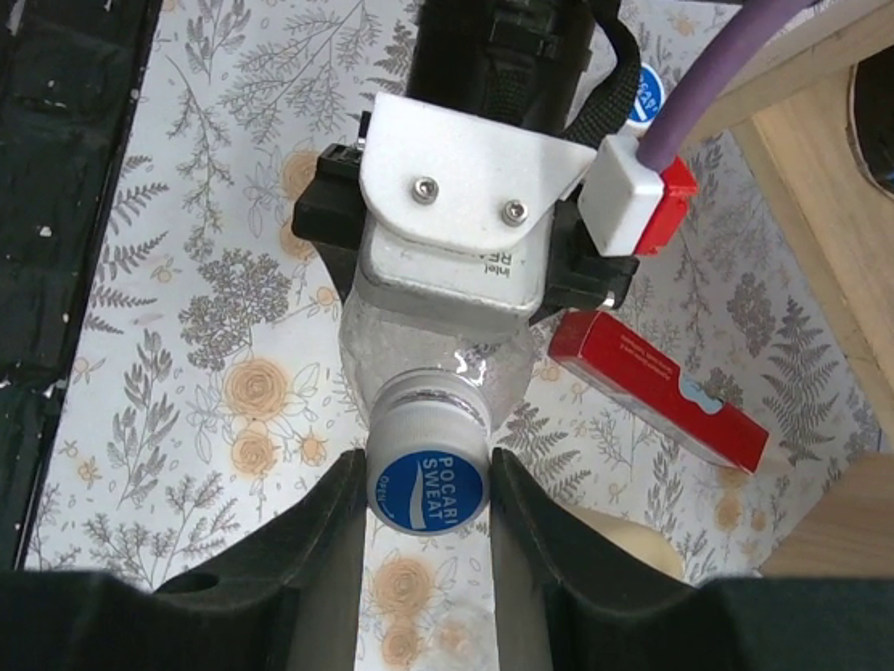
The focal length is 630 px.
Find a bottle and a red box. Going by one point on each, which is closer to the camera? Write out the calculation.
Bottle: pixel (433, 393), depth ~ 14.8 cm
Red box: pixel (594, 345), depth ~ 45.2 cm
Compare the depths: 14.8 < 45.2
Closer to the camera: bottle
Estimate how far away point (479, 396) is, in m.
0.154
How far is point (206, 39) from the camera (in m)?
0.406
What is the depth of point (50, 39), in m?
0.377
